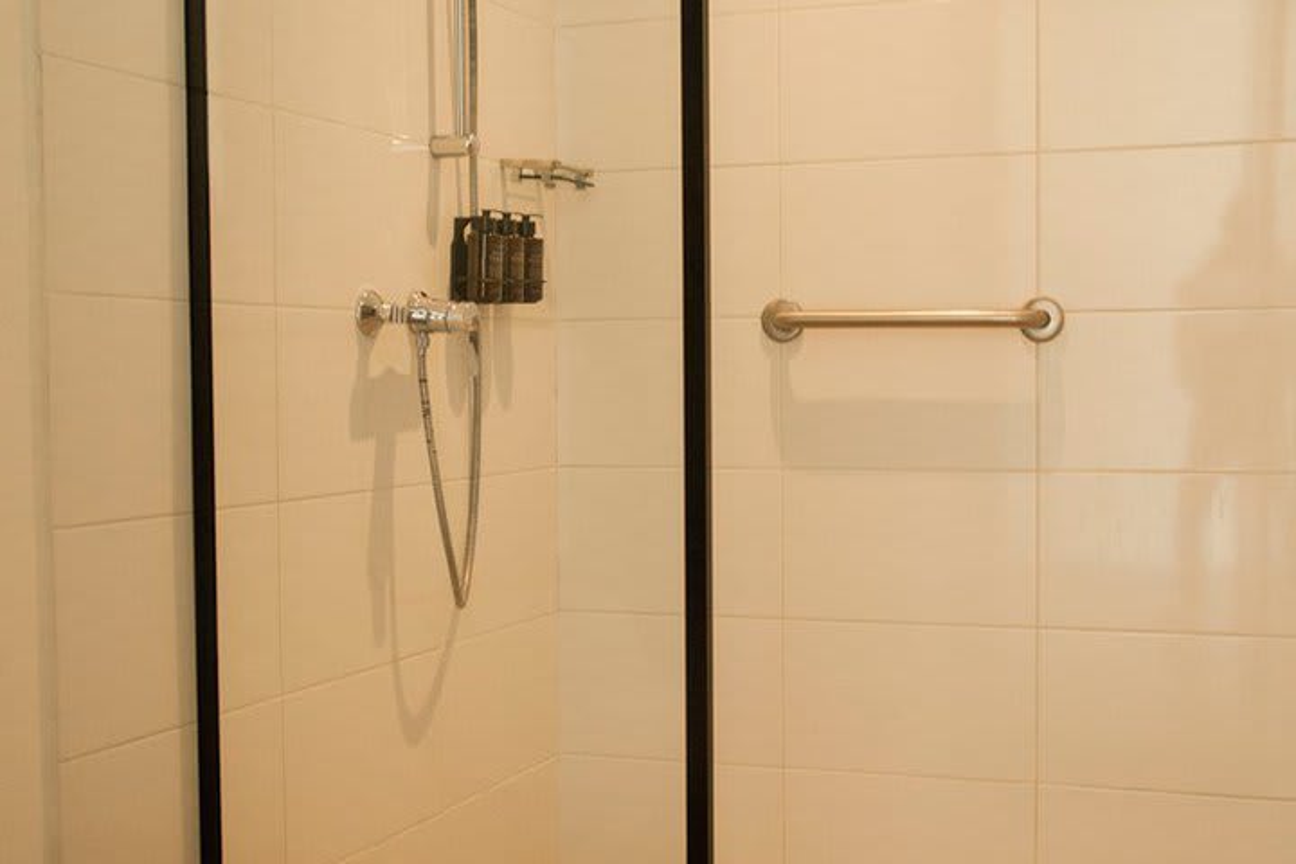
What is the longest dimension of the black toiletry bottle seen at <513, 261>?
0.15 m
